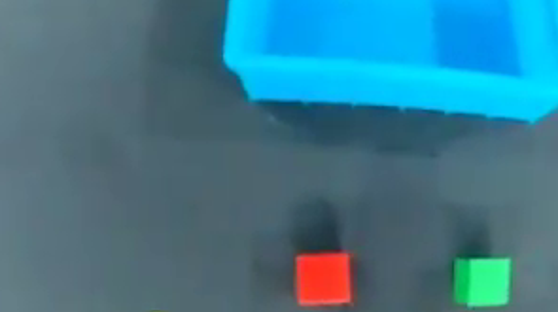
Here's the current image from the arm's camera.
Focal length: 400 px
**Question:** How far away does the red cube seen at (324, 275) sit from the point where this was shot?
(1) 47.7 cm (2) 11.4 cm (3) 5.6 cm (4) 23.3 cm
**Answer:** (4) 23.3 cm

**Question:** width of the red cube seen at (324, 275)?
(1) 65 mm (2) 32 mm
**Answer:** (2) 32 mm

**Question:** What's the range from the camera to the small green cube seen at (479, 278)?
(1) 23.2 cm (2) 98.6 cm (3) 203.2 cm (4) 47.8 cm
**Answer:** (1) 23.2 cm

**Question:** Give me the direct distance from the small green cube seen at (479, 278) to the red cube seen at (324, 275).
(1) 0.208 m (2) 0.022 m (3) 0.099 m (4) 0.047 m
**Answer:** (3) 0.099 m

